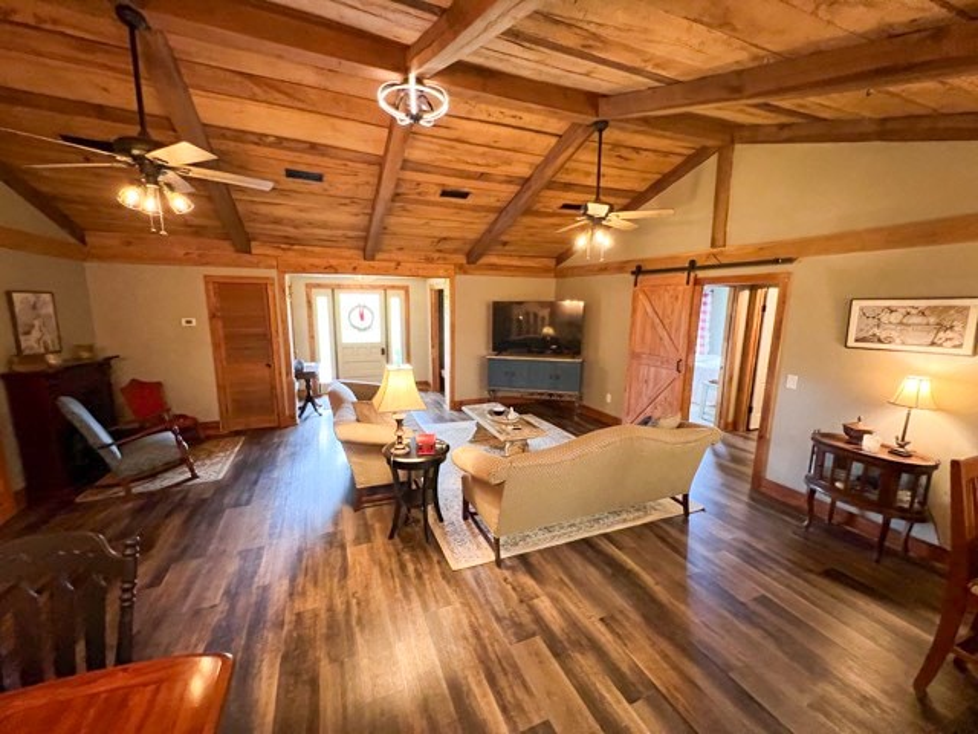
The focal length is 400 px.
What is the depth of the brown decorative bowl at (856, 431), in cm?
310.7
